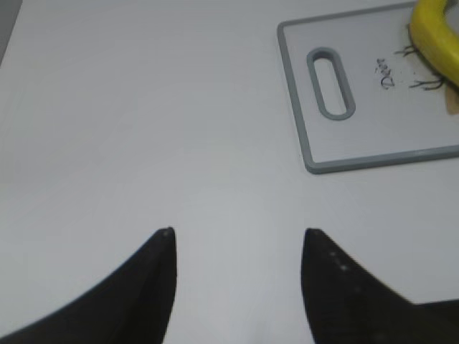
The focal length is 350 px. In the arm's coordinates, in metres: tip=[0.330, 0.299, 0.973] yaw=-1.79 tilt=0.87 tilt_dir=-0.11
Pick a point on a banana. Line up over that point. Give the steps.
Banana: at (434, 39)
Spot straight below the gripper: (264, 317)
Gap right in the image ~ 0.191 m
Gap up in the image ~ 0.269 m
Image right, in the arm's axes = (cos(yaw), sin(yaw)) = (cos(-1.79), sin(-1.79)) = (-0.217, -0.976)
Image up, in the arm's axes = (-sin(yaw), cos(yaw)) = (0.976, -0.217)
Move = gap right * image right + gap up * image up = 0.191 * (-0.217, -0.976) + 0.269 * (0.976, -0.217) = (0.221, -0.245) m
Goal = tip + move = (0.330, 0.299) + (0.221, -0.245) = (0.551, 0.054) m
Length of the move = sqrt(0.221**2 + (-0.245)**2) = 0.330 m
Already lined up (within 0.02 m)? 0.330 >= 0.02, so no
